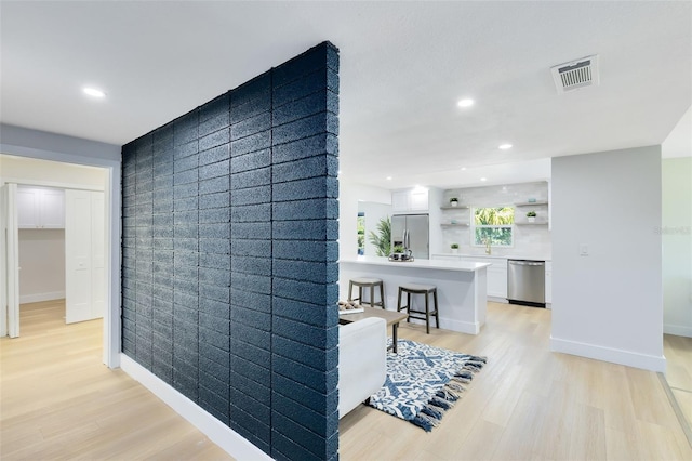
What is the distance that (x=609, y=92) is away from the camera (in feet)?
6.76

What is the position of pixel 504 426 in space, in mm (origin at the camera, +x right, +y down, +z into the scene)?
(1139, 1411, 2307)

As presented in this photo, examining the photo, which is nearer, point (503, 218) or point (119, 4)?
point (119, 4)

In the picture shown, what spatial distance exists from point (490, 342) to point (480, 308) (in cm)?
65

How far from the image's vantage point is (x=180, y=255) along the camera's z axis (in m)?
2.54

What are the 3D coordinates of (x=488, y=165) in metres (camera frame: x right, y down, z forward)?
(1.93, -0.89, 4.35)

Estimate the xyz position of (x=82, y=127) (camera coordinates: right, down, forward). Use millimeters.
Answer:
(-2255, -885, 2748)

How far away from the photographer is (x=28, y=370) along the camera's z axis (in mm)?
3262

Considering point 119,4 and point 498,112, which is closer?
point 119,4

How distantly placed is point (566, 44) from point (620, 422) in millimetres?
2641

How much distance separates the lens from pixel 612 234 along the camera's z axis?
11.4 feet

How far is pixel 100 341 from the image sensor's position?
416 cm

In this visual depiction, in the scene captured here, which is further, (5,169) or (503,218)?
(503,218)

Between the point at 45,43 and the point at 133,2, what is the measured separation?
658 millimetres

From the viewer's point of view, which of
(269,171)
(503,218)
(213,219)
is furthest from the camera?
(503,218)

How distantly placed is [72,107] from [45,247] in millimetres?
5478

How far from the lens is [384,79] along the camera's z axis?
1.92 m

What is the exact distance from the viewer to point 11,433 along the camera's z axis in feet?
7.48

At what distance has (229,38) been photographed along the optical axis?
1.51m

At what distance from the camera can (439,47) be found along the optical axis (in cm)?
157

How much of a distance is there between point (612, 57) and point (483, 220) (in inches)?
225

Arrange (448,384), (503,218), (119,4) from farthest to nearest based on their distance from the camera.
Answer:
1. (503,218)
2. (448,384)
3. (119,4)

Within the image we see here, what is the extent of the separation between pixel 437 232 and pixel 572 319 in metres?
3.83
